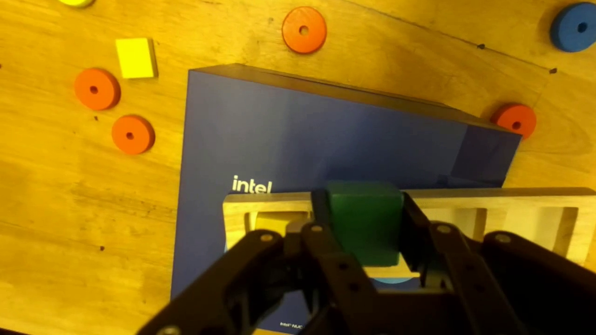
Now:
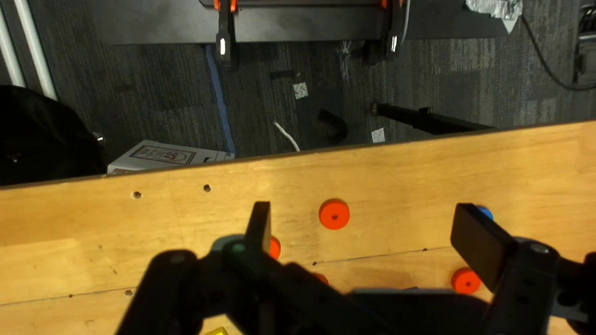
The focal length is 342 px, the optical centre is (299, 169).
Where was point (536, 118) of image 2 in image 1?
hidden
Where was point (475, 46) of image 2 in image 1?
hidden
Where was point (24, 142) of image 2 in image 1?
out of view
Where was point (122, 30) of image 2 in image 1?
out of view
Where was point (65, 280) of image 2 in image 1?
out of view
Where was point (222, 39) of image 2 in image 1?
out of view
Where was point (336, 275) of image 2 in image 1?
[341, 28]
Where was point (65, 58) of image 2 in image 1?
out of view
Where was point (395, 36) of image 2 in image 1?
out of view
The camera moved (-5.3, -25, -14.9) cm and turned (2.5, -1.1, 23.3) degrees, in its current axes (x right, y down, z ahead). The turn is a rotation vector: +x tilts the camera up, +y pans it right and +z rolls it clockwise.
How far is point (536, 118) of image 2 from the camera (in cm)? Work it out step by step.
Same point in image 1: hidden, so can't triangulate
Depth by eye ~ 133.7 cm
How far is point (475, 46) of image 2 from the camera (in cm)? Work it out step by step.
Same point in image 1: hidden, so can't triangulate
Depth by eye ~ 123.8 cm
